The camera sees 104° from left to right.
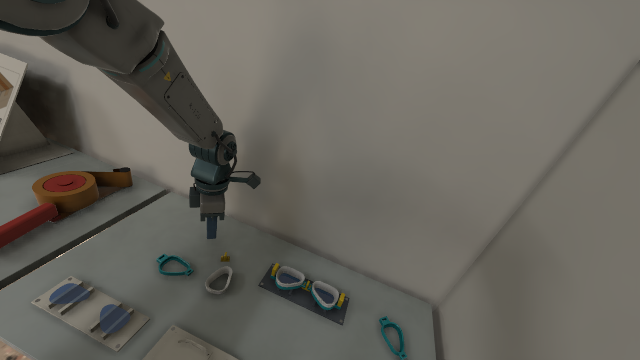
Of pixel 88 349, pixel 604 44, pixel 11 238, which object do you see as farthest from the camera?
pixel 11 238

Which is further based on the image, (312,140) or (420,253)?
(420,253)

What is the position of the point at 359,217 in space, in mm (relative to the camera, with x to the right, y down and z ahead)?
(95, 90, 602)

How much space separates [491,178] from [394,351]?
0.39 m

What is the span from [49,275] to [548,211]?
89.0 cm

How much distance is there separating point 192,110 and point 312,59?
244 mm

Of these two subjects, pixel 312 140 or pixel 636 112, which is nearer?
pixel 636 112

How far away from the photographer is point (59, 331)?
0.40 meters

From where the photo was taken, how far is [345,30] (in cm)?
44.1

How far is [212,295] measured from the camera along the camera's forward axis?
1.680 feet

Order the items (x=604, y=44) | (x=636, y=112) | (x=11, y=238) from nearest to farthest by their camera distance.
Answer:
(x=636, y=112) → (x=604, y=44) → (x=11, y=238)

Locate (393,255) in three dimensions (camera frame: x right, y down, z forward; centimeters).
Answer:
(18.2, 18.7, 62.0)

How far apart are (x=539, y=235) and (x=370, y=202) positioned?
0.971 ft

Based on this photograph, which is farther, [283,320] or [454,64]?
[283,320]

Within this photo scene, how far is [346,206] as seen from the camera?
60.0 cm

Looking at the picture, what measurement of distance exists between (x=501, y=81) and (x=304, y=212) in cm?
48.0

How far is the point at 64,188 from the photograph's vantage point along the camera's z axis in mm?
585

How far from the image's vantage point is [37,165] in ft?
2.30

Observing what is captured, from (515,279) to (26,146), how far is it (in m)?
1.26

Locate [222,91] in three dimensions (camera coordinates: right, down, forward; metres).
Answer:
(-0.222, -0.201, 0.569)

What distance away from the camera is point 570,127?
40.3cm

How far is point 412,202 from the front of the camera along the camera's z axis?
0.54 meters

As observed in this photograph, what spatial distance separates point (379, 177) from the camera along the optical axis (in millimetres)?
542
